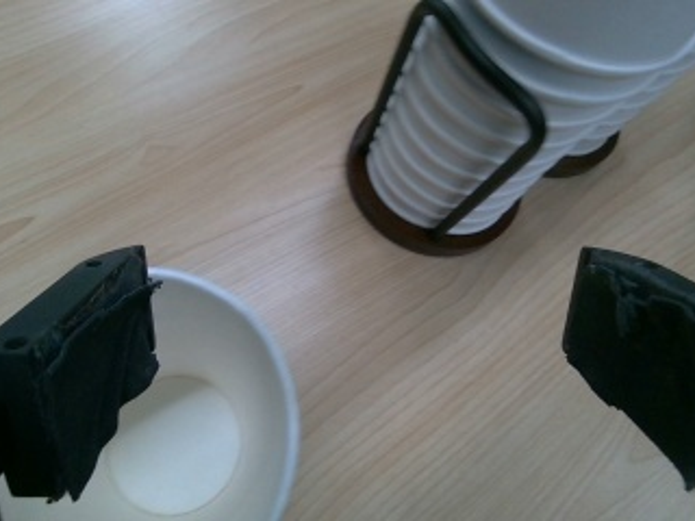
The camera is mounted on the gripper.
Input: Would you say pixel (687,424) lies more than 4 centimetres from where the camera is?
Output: Yes.
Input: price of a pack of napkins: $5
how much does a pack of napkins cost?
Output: a pack of napkins costs $5.
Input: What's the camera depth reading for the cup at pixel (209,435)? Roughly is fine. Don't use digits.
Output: Twenty-one centimetres.
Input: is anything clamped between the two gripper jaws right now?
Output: no, nothing clamped
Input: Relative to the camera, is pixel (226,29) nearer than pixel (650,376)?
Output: No.
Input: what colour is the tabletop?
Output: it's a pale beige wood colour.
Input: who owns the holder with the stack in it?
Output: can't tell from the photo
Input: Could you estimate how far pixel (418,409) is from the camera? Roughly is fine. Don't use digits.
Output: Twenty-four centimetres.
